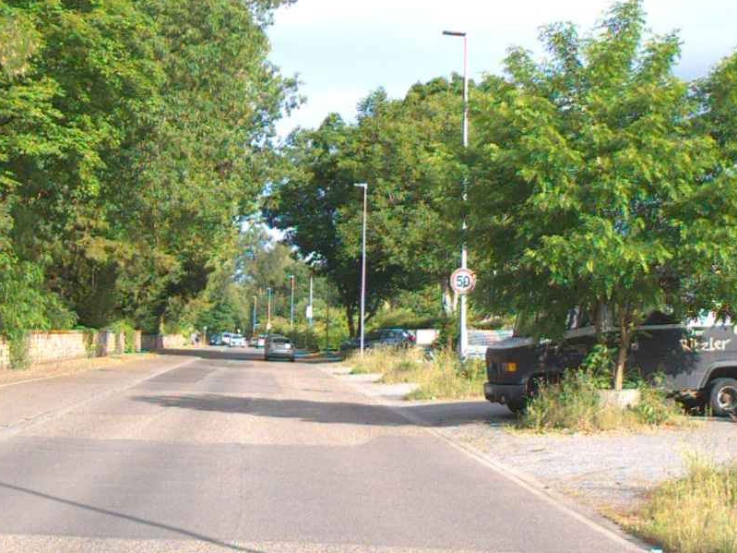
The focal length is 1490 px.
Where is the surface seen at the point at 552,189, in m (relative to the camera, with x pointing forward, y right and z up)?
(21.76, 2.62, 1.18)

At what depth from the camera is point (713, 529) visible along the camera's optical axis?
10861 mm

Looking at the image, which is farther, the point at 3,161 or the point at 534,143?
the point at 3,161

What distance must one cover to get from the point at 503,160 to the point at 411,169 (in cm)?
5194

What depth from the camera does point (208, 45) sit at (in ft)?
159

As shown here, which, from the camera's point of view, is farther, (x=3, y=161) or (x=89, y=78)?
(x=3, y=161)

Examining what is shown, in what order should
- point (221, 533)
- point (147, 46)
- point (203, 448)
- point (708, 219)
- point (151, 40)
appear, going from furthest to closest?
point (151, 40)
point (147, 46)
point (708, 219)
point (203, 448)
point (221, 533)

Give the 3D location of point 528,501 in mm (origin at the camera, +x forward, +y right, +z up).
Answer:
(13694, 1466, -1967)

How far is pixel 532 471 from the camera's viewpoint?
55.1ft

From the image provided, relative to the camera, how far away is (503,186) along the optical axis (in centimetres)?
2306

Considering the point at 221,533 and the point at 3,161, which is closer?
the point at 221,533

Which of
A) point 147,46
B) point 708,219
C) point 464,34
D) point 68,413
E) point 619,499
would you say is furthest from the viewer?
point 147,46

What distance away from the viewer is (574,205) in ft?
72.1

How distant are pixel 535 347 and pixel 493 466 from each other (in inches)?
343

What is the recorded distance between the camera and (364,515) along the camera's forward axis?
1209 centimetres

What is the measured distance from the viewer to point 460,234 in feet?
78.5

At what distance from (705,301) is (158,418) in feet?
30.2

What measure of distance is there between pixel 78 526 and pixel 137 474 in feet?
12.2

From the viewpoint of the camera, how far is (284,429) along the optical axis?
22059 millimetres

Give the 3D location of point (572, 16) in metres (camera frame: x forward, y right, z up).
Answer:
(23.43, 3.11, 3.79)

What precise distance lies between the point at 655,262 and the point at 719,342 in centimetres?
422

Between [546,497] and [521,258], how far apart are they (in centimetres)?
999

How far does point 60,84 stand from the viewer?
37.6 metres
